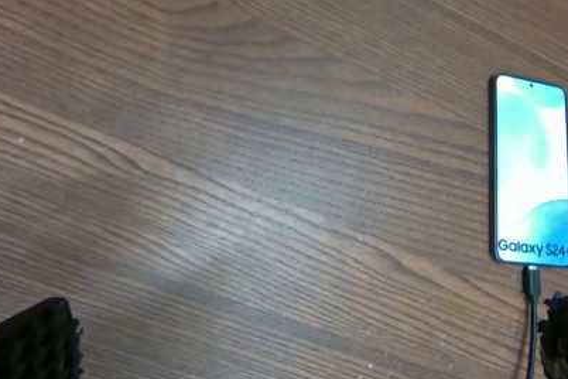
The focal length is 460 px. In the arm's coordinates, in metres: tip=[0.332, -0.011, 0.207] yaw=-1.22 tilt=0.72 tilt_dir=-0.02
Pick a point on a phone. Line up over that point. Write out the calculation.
Phone: at (530, 143)
Where the gripper would land: (193, 280)
Error right in the picture ≈ 0.270 m
Error up in the picture ≈ 0.110 m
Picture right, in the arm's axes = (cos(yaw), sin(yaw)) = (cos(-1.22), sin(-1.22)) = (0.344, -0.939)
Picture up, in the arm's axes = (-sin(yaw), cos(yaw)) = (0.939, 0.344)
Move = error right · picture right + error up · picture up = 0.270 · (0.344, -0.939) + 0.110 · (0.939, 0.344) = (0.196, -0.216) m
Target = tip + move = (0.332, -0.011) + (0.196, -0.216) = (0.528, -0.227) m
Distance to move = √(0.196² + (-0.216)²) = 0.292 m
Already lined up (within 0.02 m)? 0.292 ≥ 0.02, so no
